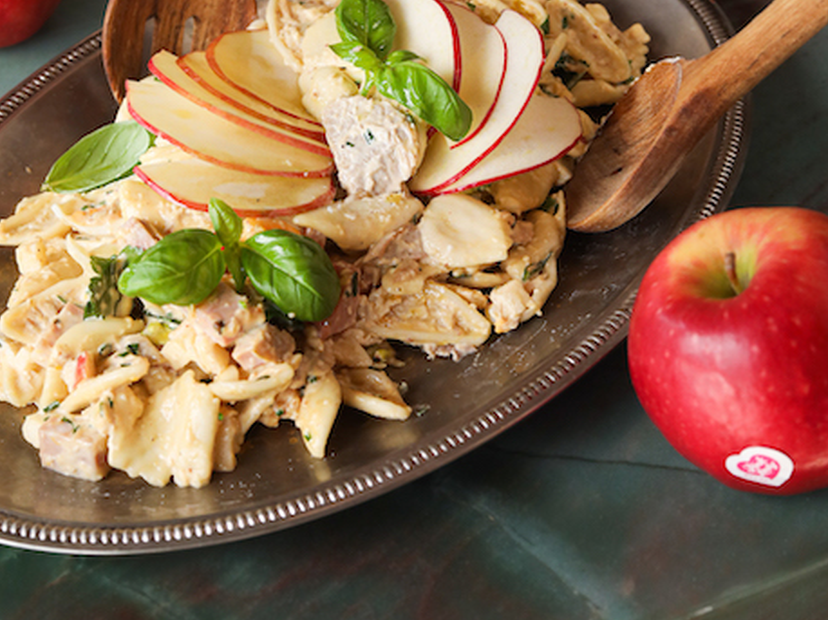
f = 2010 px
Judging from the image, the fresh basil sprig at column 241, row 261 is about 6.4 cm long.
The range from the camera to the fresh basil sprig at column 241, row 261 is 62.7 cm.
